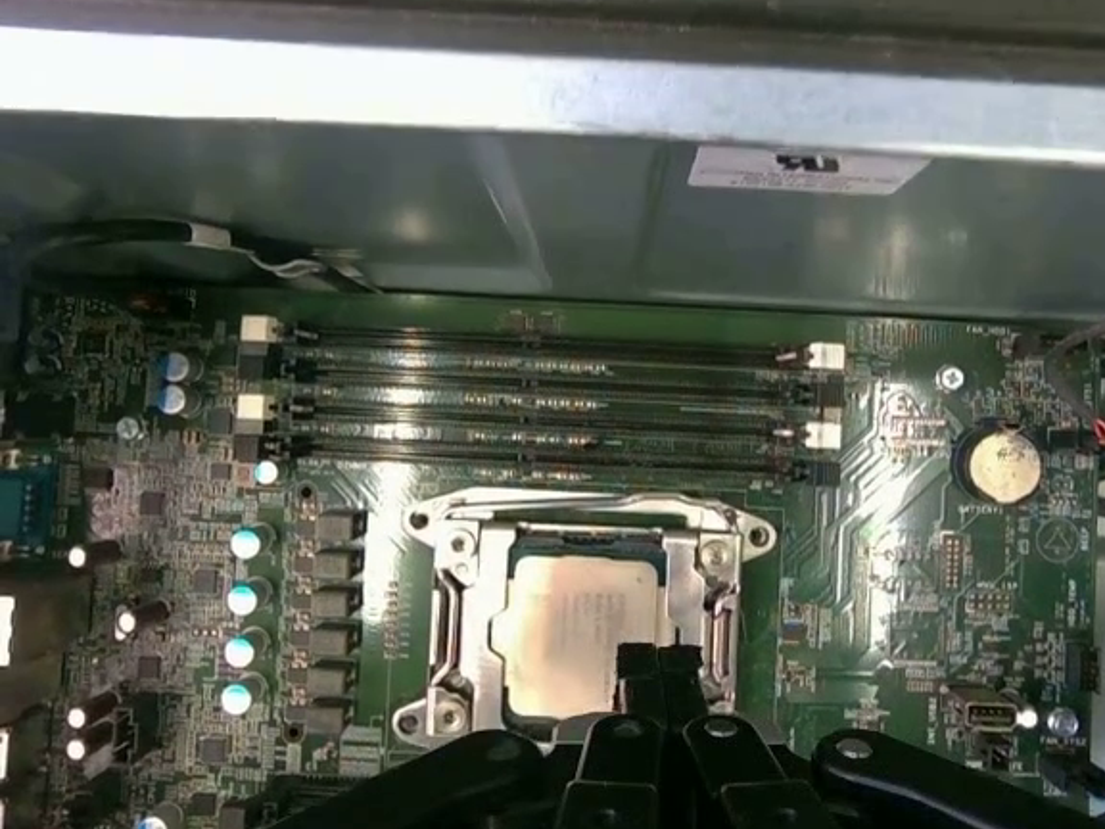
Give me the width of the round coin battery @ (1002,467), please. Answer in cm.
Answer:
2.4 cm
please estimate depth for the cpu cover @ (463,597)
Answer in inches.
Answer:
8.1 in
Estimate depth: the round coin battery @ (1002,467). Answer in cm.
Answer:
20.8 cm
